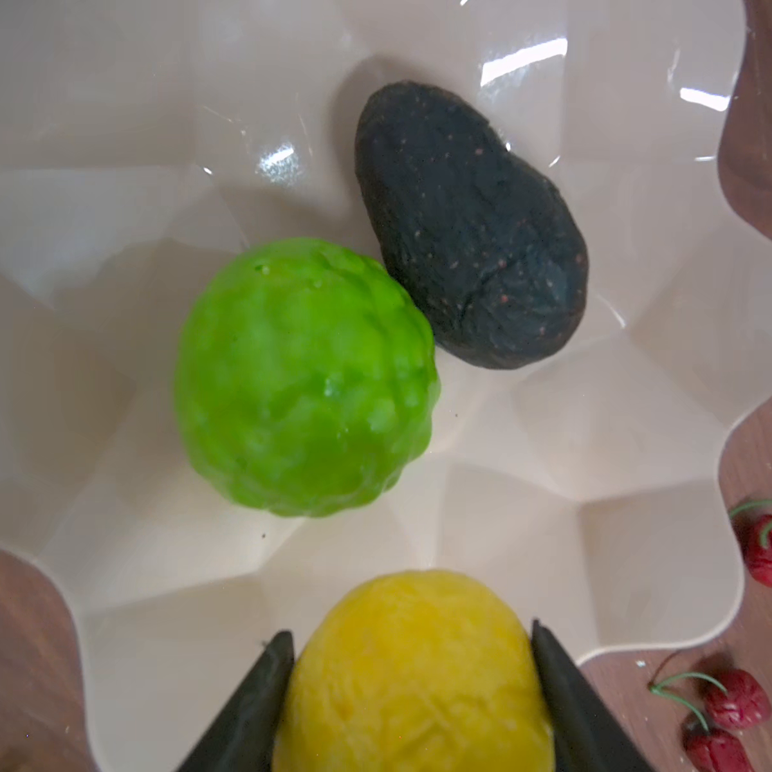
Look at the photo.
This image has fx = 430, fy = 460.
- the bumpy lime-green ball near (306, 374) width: 67 mm
